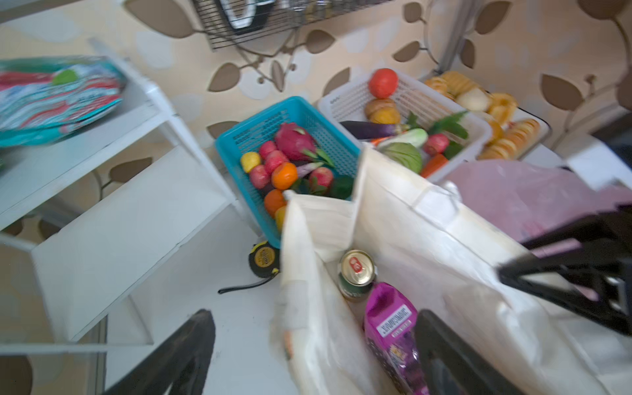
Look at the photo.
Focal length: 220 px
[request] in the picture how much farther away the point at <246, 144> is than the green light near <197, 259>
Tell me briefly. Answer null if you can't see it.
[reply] null
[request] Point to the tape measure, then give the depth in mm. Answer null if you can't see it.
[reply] <263, 260>, 456 millimetres
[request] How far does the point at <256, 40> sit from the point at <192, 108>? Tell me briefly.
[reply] About 206 millimetres apart.
